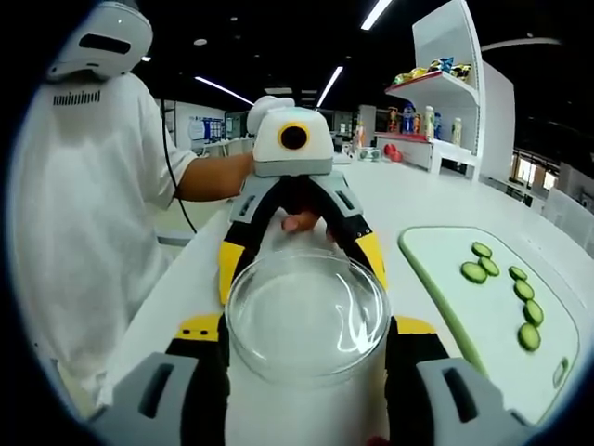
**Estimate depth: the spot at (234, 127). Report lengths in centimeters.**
602.2 cm from the camera.

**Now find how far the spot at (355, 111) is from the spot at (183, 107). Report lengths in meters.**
Roughly 5.530 m in a straight line.

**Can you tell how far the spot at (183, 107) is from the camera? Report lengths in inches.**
163.2 in or so.

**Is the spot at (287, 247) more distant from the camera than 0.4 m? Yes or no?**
no

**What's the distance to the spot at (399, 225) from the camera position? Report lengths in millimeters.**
257 mm, roughly.

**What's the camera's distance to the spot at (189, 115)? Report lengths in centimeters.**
Roughly 454.3 cm from the viewpoint.

